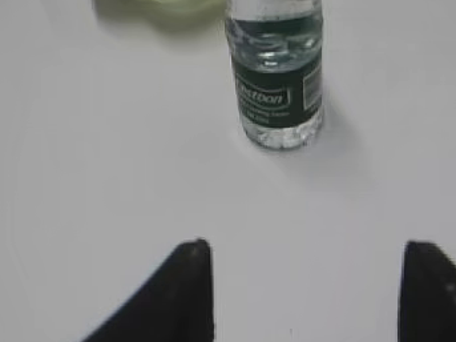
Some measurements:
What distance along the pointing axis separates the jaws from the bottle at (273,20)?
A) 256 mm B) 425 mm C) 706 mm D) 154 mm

A)

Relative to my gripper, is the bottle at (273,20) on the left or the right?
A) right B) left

B)

